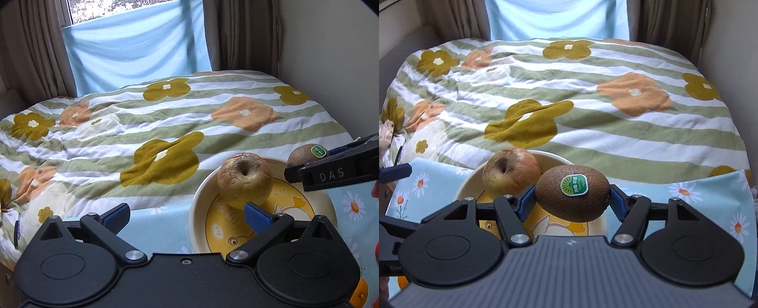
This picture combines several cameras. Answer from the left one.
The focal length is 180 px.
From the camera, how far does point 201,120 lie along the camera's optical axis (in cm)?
70.3

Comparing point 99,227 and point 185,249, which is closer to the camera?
point 99,227

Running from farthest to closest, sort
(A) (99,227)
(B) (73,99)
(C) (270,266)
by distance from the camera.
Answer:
(B) (73,99), (A) (99,227), (C) (270,266)

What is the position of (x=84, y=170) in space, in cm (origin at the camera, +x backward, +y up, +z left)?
(-59.5, -2.4, 39.0)

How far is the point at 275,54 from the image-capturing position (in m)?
1.036

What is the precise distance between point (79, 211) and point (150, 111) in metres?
0.539

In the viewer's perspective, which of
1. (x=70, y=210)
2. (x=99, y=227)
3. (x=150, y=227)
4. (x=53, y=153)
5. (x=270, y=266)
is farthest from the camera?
(x=53, y=153)

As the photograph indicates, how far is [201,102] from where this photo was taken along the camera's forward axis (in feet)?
2.614

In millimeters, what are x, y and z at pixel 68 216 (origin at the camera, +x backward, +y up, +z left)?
(-453, -166, 374)

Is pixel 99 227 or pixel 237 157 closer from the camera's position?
pixel 99 227

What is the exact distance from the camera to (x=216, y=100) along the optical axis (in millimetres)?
799

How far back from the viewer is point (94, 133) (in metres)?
0.740

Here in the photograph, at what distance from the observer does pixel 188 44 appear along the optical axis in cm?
115.6

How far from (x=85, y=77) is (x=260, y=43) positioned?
142.7cm

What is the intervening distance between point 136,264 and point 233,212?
0.614 ft

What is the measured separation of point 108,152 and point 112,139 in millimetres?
80

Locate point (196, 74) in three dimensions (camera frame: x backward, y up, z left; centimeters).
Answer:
(-108.8, 61.2, -6.7)

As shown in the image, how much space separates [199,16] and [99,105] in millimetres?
973

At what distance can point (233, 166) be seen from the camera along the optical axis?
0.205 metres

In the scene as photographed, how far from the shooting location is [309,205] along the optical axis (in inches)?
8.23

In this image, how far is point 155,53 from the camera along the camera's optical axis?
1.157 metres

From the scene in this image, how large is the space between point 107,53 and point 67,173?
101.8 cm

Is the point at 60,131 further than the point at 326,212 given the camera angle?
Yes
